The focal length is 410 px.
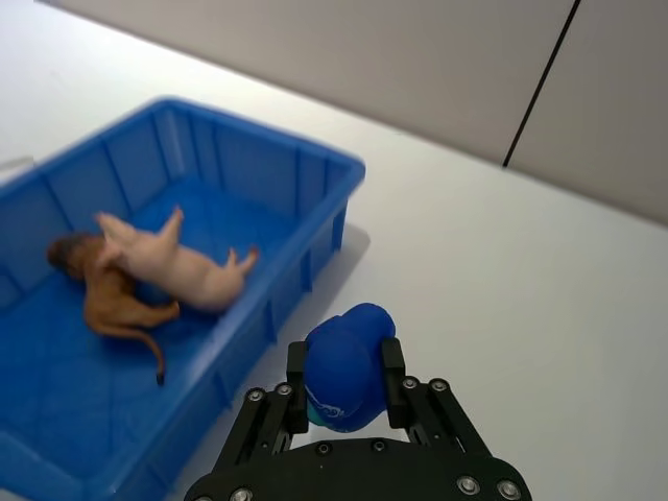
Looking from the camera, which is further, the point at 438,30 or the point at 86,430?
the point at 438,30

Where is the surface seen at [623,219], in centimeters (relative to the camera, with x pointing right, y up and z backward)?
(26.7, 2.9, -37.2)

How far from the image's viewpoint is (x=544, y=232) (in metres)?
0.36

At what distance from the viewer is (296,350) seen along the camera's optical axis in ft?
0.53

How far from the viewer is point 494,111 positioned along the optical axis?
0.40 meters

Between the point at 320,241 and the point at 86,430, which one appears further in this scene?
the point at 320,241

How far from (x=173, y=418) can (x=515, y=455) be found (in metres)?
0.18

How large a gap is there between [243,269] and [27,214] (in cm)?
13.4

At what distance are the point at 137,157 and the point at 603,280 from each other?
0.38 meters

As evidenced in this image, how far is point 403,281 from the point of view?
1.003 ft

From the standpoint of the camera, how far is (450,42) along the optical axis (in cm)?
37.7

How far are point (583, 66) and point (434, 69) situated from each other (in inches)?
5.02

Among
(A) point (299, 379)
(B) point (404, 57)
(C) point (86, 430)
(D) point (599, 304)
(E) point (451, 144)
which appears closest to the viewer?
(A) point (299, 379)

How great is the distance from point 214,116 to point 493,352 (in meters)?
0.26

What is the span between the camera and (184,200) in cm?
34.1

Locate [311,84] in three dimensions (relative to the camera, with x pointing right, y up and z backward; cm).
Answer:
(-2.4, 19.7, -48.1)

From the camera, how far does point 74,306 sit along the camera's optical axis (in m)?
0.26

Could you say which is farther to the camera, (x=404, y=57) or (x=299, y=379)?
(x=404, y=57)

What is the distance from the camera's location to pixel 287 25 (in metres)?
0.45

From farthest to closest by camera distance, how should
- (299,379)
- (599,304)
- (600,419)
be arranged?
1. (599,304)
2. (600,419)
3. (299,379)

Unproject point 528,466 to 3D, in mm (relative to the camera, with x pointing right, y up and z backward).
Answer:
(107, -117, -221)

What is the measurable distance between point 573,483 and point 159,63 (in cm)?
58.9

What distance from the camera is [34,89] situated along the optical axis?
0.45 metres
